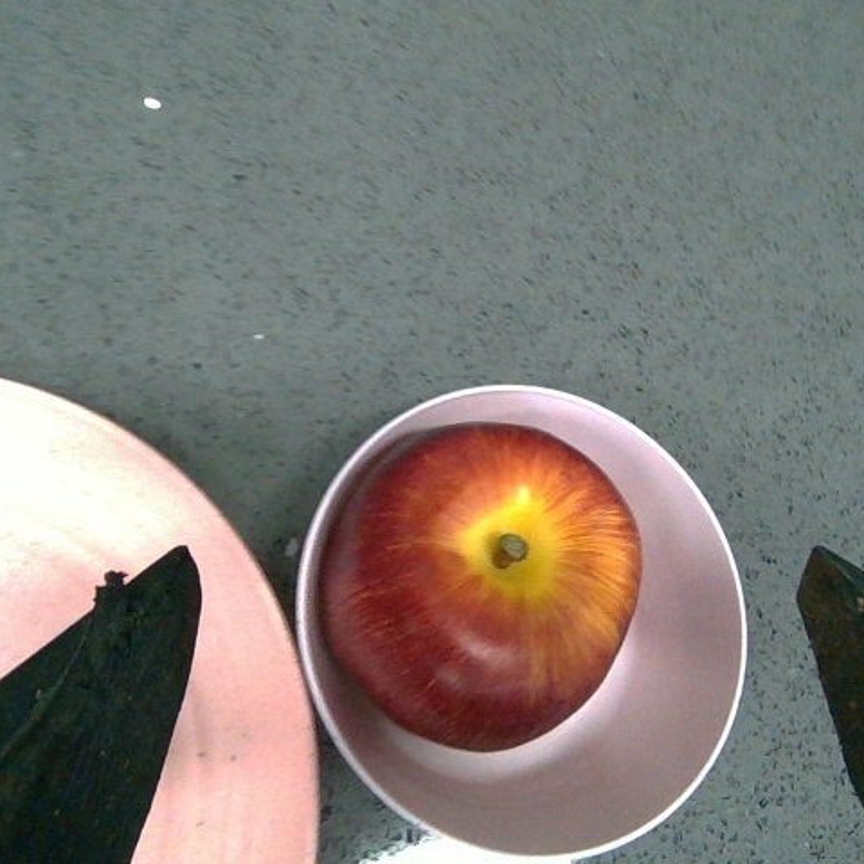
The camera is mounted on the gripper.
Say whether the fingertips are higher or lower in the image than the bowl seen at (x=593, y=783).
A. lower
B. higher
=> B
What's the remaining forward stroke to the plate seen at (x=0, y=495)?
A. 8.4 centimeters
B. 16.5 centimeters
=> A
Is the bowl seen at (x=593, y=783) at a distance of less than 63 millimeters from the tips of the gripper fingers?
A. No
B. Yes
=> A
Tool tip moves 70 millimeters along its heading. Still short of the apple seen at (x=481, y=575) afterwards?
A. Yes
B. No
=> B
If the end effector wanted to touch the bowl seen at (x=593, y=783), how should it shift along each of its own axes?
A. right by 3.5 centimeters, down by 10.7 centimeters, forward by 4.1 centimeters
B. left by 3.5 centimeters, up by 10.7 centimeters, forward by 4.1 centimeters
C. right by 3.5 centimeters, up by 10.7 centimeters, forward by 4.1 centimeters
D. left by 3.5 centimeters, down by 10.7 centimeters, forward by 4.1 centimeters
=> A
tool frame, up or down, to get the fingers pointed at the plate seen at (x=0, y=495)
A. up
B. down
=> B
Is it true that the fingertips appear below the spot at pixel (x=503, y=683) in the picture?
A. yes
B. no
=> B
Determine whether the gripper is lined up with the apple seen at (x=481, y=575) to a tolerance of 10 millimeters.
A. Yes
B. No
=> B
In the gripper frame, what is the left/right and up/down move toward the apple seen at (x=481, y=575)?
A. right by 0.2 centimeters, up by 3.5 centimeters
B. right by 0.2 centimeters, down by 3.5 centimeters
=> B
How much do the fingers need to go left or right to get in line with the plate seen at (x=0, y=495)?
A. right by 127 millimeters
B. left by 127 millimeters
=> B
